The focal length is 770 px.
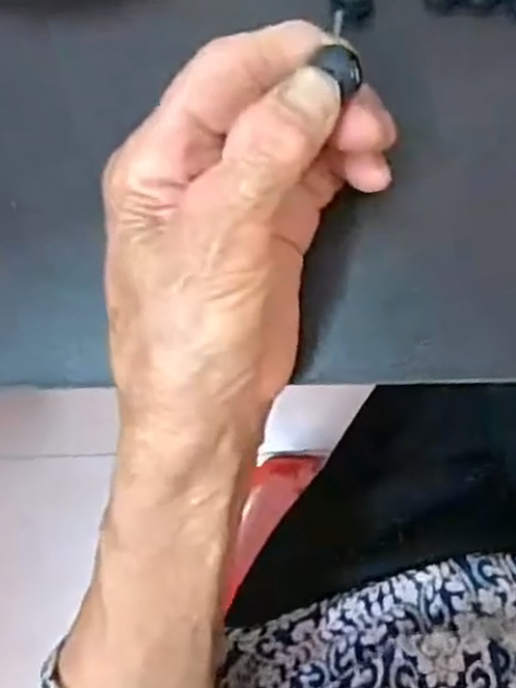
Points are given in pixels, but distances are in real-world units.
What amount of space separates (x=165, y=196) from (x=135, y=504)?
9.7 centimetres

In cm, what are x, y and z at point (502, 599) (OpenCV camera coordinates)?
(12.1, 12.5, 36.0)

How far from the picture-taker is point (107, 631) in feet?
0.91

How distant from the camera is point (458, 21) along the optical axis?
0.909ft

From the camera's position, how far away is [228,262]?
21.4 cm

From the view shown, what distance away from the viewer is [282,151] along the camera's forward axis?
0.688ft

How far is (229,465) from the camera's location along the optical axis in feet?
0.83

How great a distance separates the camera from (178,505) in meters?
0.26

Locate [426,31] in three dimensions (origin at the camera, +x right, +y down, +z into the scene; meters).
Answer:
(0.065, -0.118, 0.279)

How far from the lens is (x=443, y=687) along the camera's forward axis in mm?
331

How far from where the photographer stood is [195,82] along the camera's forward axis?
0.750ft

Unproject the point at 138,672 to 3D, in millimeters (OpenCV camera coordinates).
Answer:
(-39, 114, 281)

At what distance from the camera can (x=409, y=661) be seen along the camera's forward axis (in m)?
0.34

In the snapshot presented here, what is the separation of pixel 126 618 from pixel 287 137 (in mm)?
171

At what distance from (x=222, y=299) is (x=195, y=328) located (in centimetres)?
1.1
